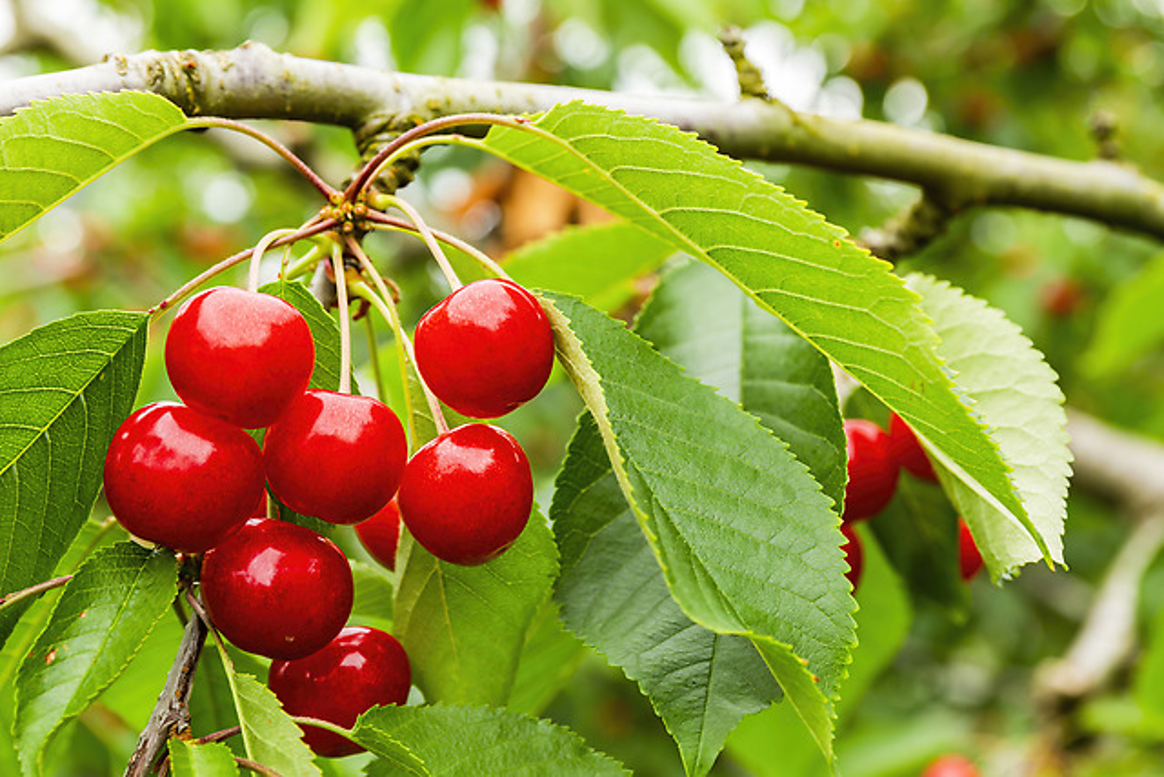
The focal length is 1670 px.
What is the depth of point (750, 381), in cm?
29.2
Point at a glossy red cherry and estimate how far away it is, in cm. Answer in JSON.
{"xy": [182, 477], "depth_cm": 22.3}
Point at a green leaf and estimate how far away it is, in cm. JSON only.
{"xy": [770, 266], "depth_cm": 24.1}
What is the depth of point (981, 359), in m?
0.296
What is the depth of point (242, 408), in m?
0.225
